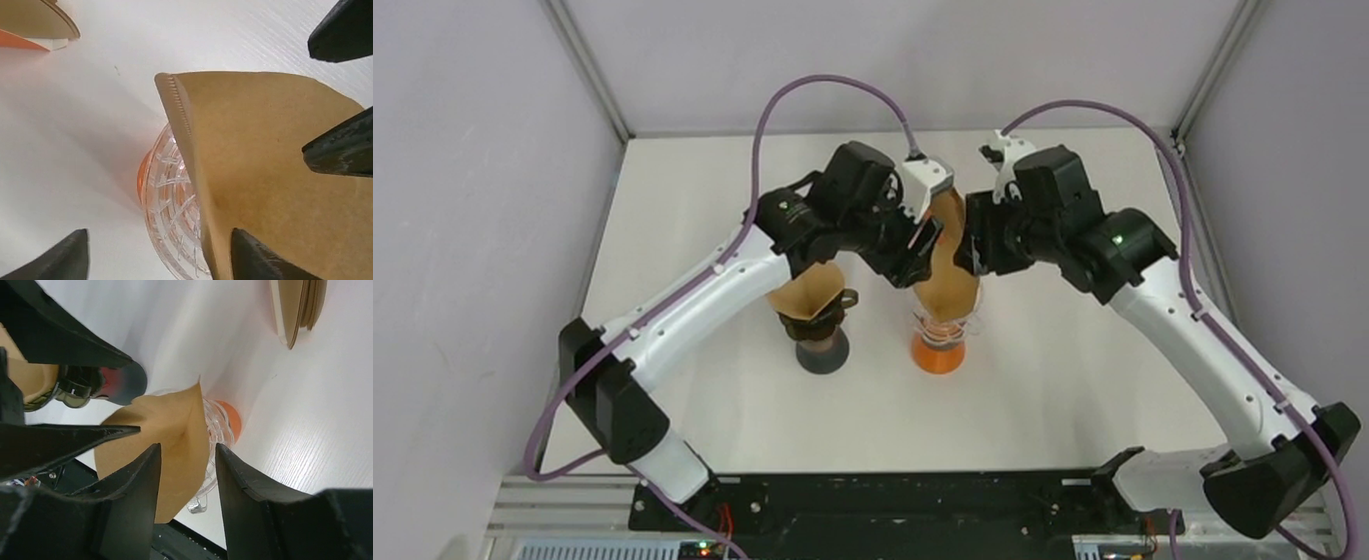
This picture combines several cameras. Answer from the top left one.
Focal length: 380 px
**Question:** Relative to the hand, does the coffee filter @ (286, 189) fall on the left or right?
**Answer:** Pretty sure it's right.

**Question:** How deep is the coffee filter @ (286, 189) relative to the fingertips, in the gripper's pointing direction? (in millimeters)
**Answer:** The coffee filter @ (286, 189): 24 millimeters.

